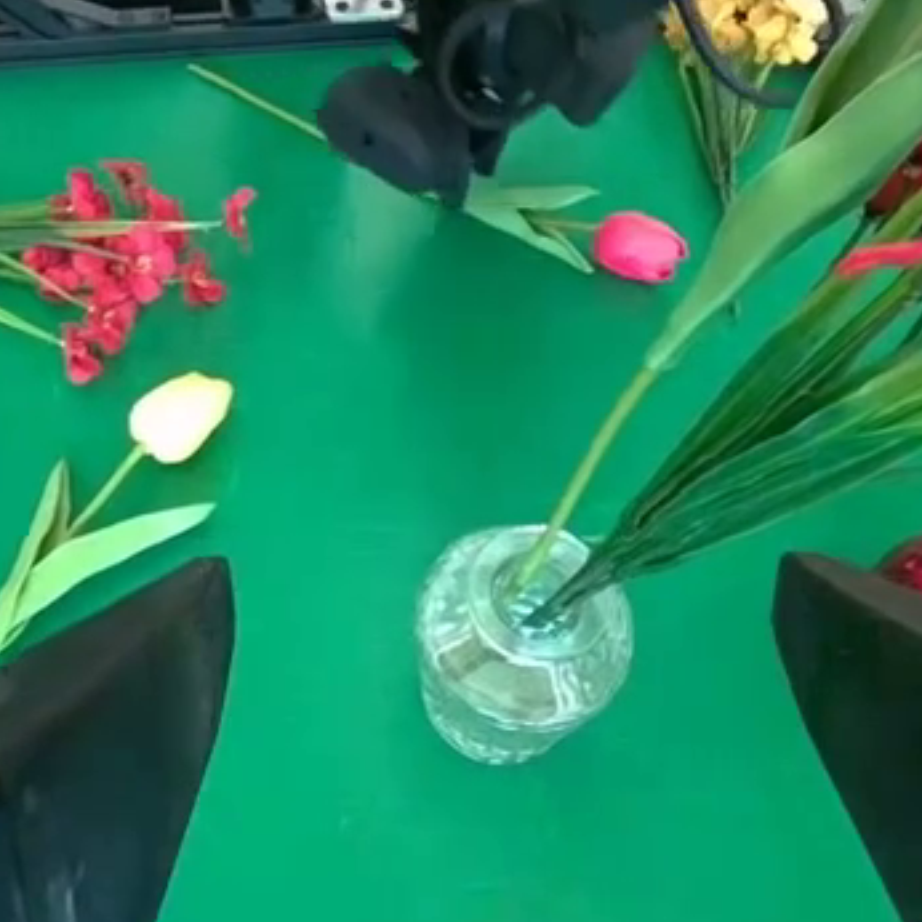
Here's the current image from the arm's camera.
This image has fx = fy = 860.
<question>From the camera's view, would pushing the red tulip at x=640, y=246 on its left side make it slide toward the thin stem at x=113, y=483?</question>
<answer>no</answer>
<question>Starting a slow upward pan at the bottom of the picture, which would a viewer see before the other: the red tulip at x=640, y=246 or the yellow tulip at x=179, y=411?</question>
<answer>the yellow tulip</answer>
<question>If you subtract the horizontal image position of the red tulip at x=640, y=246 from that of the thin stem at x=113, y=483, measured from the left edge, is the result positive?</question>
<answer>no</answer>
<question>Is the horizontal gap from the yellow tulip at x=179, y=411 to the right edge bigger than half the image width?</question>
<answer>yes</answer>
